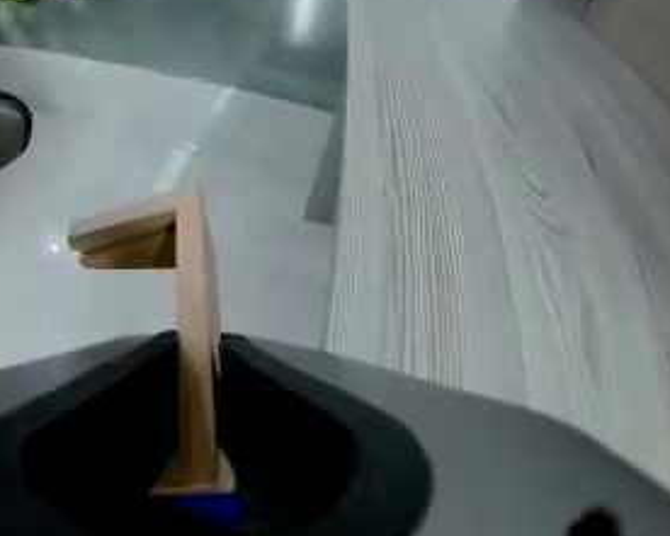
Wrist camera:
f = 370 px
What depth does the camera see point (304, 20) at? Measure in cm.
The camera is 126.3 cm from point (304, 20).
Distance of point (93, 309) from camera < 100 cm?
Yep.
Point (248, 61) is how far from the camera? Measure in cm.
It's roughly 100.6 cm from the lens.
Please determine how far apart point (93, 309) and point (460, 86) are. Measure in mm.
roughly 879 mm
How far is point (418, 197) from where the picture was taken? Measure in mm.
204 mm.
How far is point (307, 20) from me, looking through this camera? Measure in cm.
Roughly 126.6 cm.
